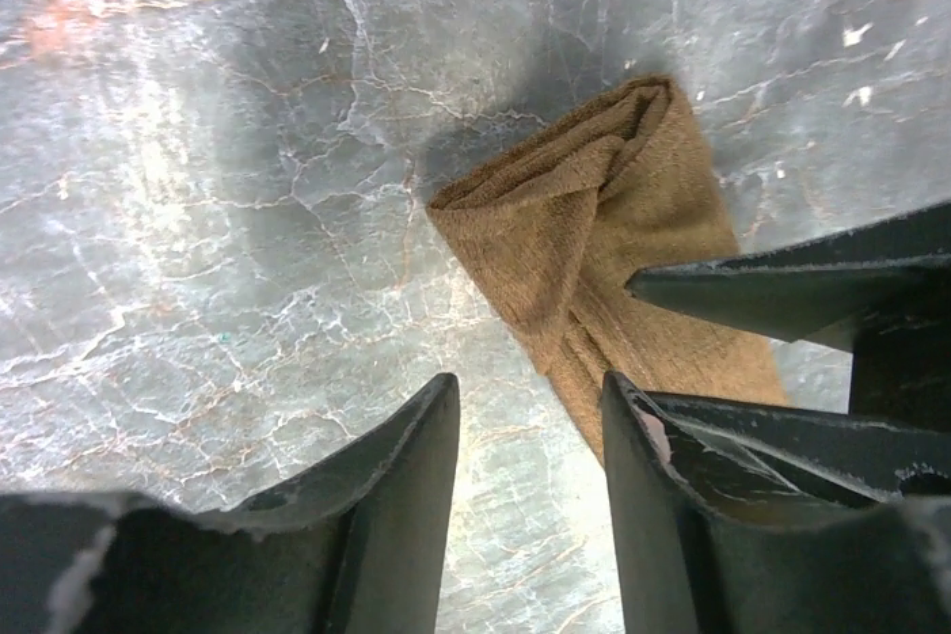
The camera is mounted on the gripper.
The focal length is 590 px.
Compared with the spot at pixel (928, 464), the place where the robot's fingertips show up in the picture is higher.
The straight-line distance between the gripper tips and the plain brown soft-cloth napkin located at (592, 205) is 56 millimetres.
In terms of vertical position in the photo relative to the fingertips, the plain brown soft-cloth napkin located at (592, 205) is further up.
